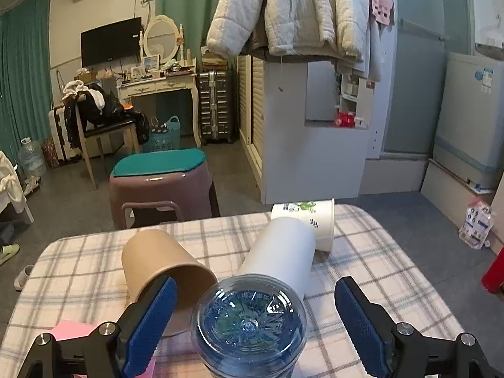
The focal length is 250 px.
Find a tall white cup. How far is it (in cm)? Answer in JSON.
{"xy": [280, 252], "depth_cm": 23.4}
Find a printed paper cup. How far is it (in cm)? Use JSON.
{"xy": [310, 216], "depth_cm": 29.8}
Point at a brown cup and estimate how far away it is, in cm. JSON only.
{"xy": [162, 264], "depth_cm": 19.4}
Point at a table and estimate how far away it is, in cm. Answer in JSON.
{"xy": [364, 252], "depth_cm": 32.4}
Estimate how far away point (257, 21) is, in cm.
72.5
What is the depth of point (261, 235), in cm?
26.6
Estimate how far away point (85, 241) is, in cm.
33.8
